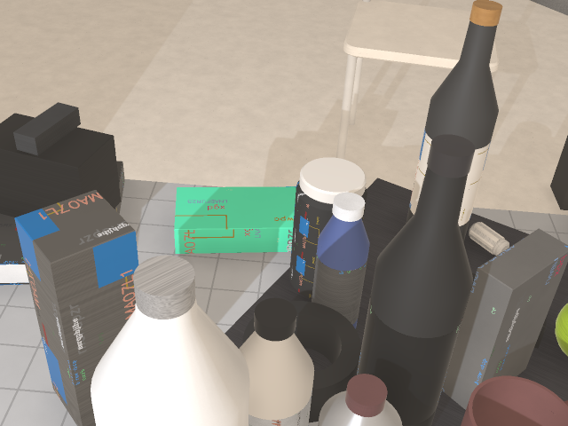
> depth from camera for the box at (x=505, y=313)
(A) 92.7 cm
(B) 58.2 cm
B
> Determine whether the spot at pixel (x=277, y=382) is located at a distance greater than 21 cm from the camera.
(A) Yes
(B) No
A
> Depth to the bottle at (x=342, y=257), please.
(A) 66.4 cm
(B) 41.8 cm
A
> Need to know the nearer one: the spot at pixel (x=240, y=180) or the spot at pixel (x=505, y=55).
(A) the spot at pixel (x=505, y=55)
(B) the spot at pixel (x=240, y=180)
B
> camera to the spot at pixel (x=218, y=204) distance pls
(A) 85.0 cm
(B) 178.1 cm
A
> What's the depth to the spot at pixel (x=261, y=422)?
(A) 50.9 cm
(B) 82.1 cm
A
